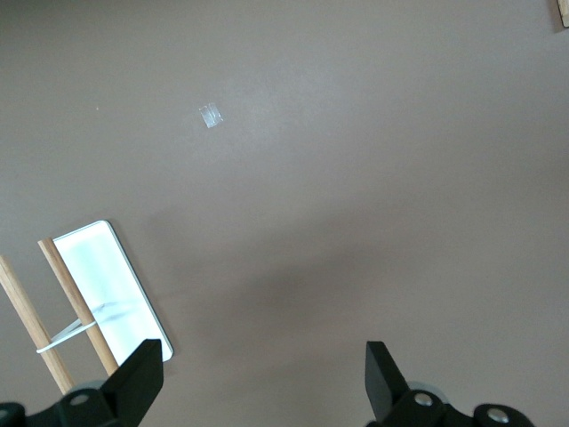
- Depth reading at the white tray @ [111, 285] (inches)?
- Maybe 20.8 in.
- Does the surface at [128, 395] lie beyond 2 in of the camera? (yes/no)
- Yes
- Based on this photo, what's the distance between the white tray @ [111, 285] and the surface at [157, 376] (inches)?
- That's roughly 17.4 in.
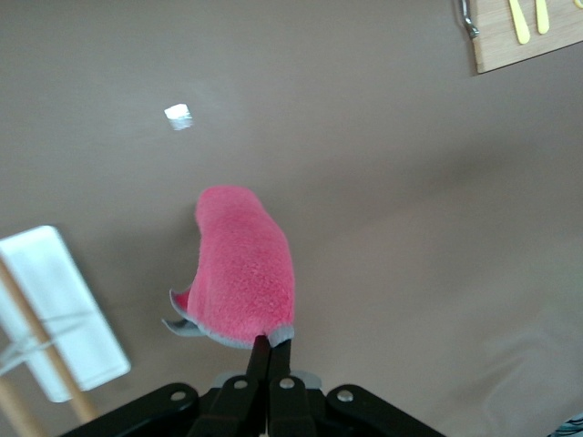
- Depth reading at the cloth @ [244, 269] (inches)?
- Maybe 7.1 in.
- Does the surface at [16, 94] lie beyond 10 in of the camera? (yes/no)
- Yes
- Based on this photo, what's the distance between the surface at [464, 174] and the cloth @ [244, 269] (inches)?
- That's roughly 23.1 in.
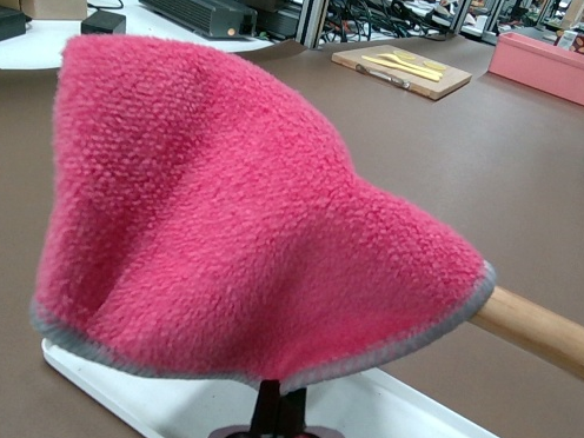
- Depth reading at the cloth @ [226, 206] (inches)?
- Maybe 5.2 in.
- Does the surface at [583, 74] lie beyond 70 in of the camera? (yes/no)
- No
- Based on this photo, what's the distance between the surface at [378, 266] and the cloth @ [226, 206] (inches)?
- That's roughly 1.8 in.
